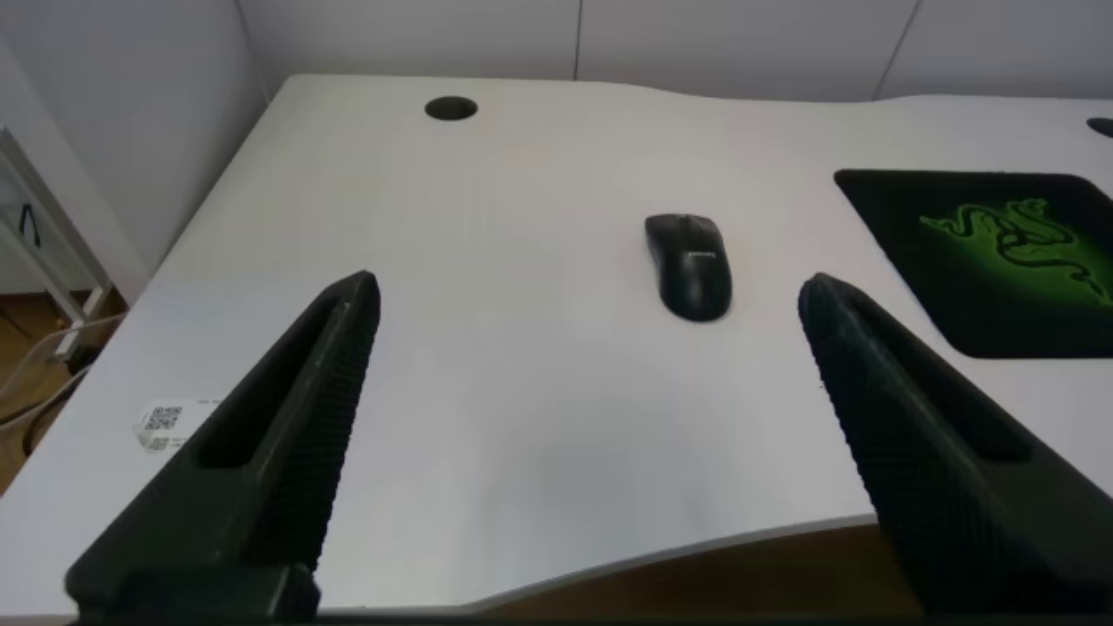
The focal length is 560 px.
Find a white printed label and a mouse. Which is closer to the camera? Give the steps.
White printed label: pixel (171, 419), depth ≈ 33.4 cm
Mouse: pixel (682, 235), depth ≈ 43.2 cm
Comparison: 33.4 < 43.2
Closer: white printed label
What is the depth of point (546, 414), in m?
0.352
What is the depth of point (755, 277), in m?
0.455
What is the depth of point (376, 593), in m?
0.272
